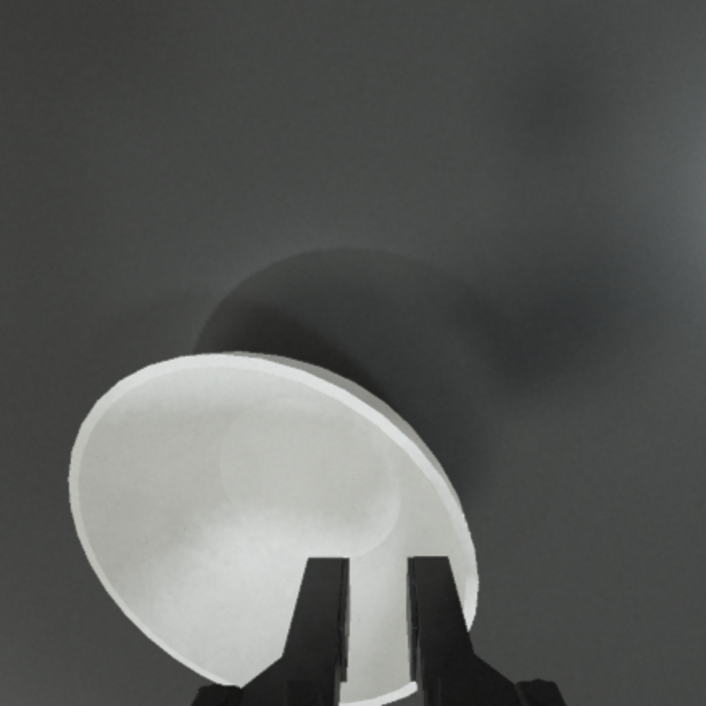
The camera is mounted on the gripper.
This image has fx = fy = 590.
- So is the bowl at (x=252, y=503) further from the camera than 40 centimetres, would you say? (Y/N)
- N
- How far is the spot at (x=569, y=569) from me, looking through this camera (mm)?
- about 179 millimetres
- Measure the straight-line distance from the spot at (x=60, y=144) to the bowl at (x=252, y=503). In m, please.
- about 0.124 metres
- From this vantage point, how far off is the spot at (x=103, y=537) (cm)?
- about 18.2 centimetres
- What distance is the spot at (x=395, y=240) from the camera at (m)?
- about 0.159 metres
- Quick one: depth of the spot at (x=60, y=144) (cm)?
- about 17.8 centimetres
